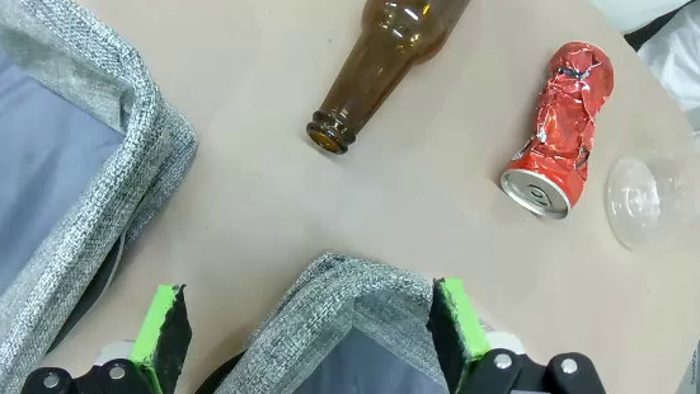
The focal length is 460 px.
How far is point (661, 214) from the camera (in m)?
0.322
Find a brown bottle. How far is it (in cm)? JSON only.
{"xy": [402, 23], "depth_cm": 25.3}
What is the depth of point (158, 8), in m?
0.276
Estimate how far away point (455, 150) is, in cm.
29.3
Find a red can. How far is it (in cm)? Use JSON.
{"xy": [558, 127], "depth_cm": 27.4}
